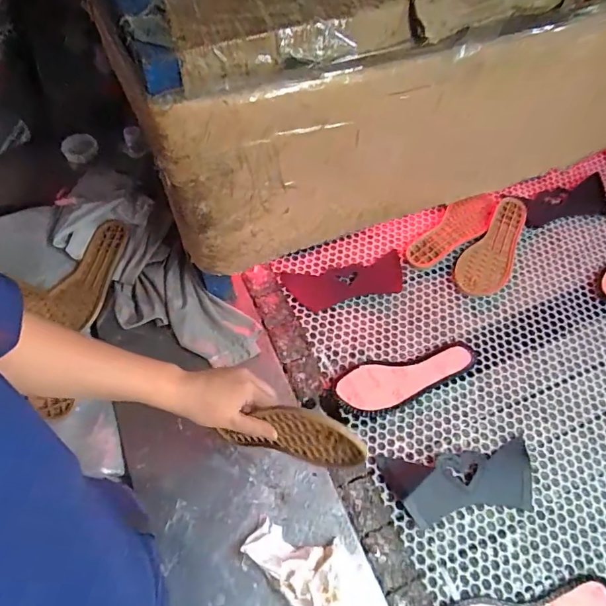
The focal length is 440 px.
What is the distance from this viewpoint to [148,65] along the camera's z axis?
371 mm

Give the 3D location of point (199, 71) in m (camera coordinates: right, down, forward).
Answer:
(-0.092, -0.207, 0.388)

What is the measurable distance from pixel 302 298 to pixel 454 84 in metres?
0.38

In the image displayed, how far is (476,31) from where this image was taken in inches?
17.66

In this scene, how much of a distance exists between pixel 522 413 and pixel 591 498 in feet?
0.43

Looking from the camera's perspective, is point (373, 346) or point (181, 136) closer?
point (181, 136)

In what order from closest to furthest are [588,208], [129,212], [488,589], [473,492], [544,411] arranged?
1. [488,589]
2. [473,492]
3. [544,411]
4. [129,212]
5. [588,208]

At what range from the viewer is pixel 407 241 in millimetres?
815

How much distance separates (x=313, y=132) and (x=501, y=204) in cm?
51.8

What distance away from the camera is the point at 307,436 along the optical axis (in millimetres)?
459

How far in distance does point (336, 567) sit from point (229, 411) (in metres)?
0.22

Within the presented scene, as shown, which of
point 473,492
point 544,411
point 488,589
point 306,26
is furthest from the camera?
point 544,411

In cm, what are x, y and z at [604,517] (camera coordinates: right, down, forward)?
(40.2, 28.5, 58.0)

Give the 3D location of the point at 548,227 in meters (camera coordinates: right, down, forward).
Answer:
(0.473, -0.144, 0.838)

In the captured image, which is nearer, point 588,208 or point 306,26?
point 306,26

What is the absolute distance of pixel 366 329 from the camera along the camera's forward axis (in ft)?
2.34

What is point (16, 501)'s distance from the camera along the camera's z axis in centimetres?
23.3

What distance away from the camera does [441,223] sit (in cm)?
82.2

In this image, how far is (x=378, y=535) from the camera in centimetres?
56.5

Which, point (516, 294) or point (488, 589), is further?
point (516, 294)

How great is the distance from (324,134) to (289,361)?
35.3 centimetres

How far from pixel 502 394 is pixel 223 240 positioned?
0.48 m

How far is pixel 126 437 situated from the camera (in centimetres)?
57.5
